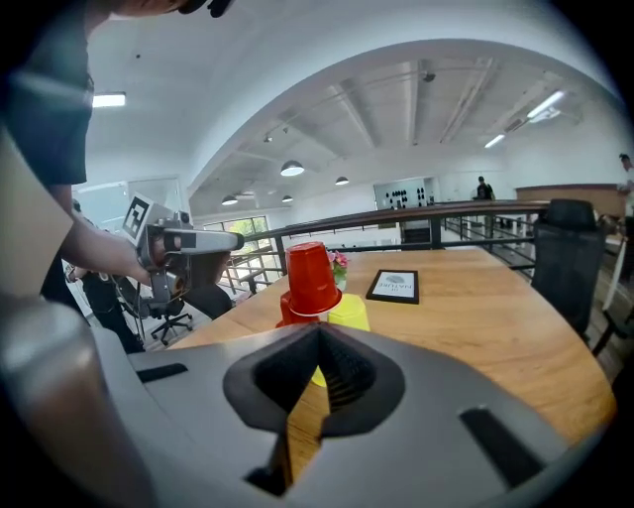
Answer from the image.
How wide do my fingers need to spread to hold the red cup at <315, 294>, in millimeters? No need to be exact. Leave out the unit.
53
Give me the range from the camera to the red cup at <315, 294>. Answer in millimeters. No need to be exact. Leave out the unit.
170
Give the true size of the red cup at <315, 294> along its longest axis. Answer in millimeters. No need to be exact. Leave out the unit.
85
